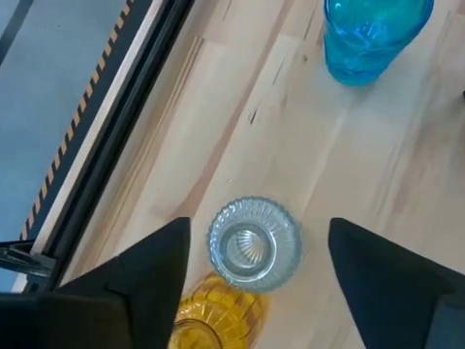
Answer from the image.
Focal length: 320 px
1. Held up as a printed transparency and seen from its printed side, which side of the blue vase seen at (374, 27) would the small amber vase seen at (221, 311) be on, right or left?
A) right
B) left
B
2. A gripper sweeps horizontally across the image from the right edge to the left edge. Which does it pass first, the blue vase seen at (374, 27) or the small amber vase seen at (221, 311)?
A) the small amber vase
B) the blue vase
B
